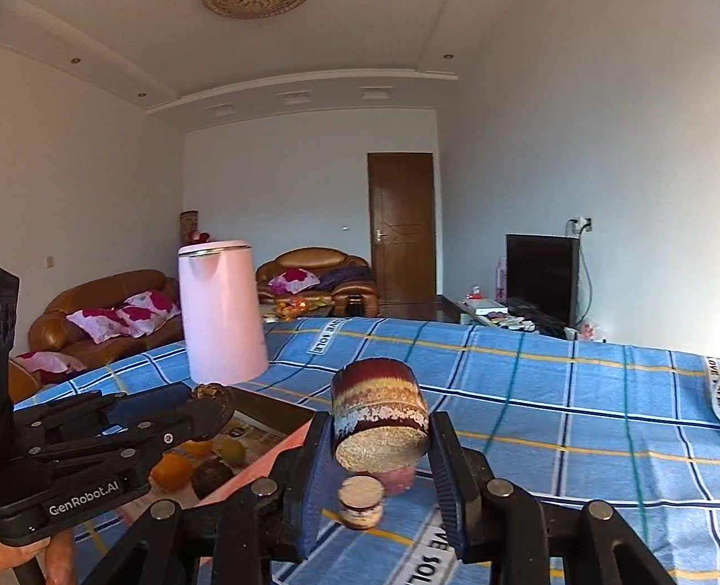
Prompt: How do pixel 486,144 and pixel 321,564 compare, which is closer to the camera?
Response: pixel 321,564

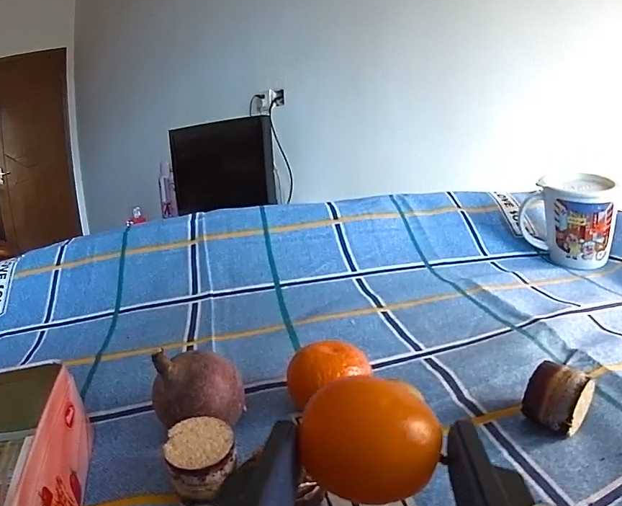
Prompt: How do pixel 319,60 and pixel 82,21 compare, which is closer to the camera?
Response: pixel 319,60

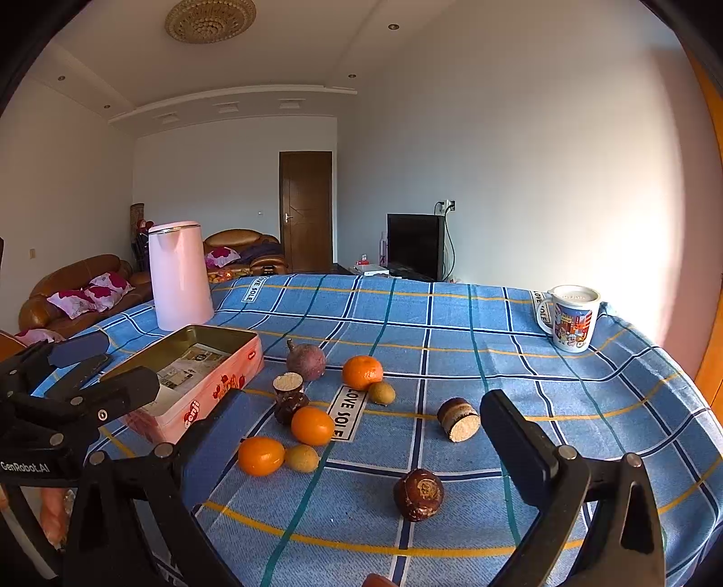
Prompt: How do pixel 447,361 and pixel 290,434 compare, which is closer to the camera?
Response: pixel 290,434

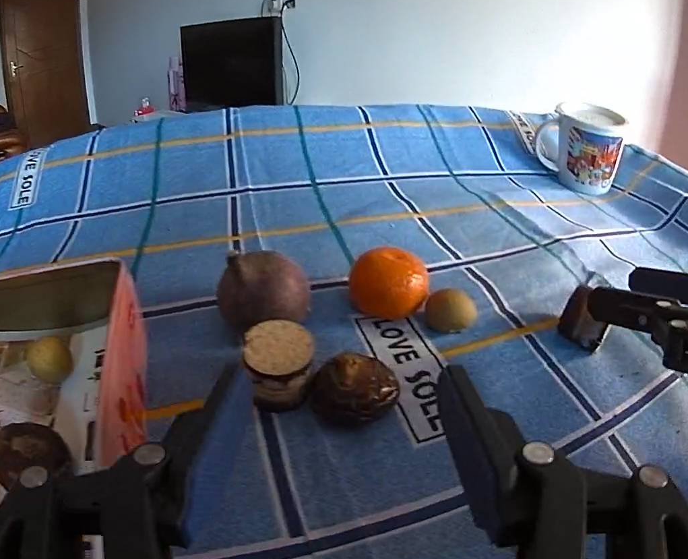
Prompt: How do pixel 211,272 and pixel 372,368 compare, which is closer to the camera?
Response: pixel 372,368

